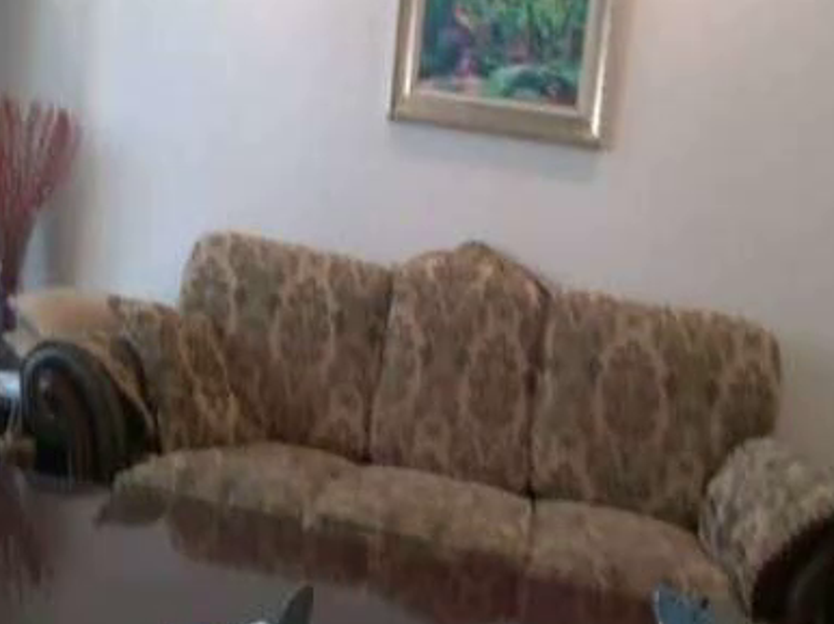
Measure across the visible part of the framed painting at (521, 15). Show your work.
Physical size ≈ 77.5 cm
Edge pixels: (401, 4), (612, 24)
Size in the image = √((612 - 401)² + (24 - 4)²) = 212 px
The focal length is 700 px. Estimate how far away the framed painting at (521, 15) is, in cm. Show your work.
Distance = focal length × physical size / size in the image = 700 × 77.5 / 212 = 255.9 cm
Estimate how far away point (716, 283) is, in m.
2.505
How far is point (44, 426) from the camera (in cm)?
193.5
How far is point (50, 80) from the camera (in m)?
2.890
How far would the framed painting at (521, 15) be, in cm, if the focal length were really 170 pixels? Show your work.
Distance = focal length × physical size / size in the image = 170 × 77.5 / 212 = 62.1 cm
